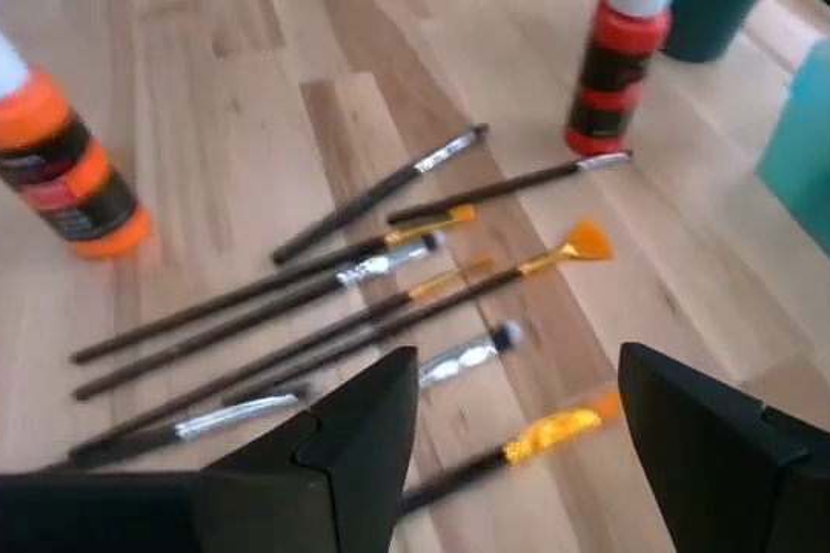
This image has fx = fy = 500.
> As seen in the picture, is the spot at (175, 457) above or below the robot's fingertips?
below
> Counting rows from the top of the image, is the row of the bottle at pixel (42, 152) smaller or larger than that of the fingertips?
smaller
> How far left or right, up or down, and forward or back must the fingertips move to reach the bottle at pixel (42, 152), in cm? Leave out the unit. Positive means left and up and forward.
(+16.4, +3.6, +8.1)
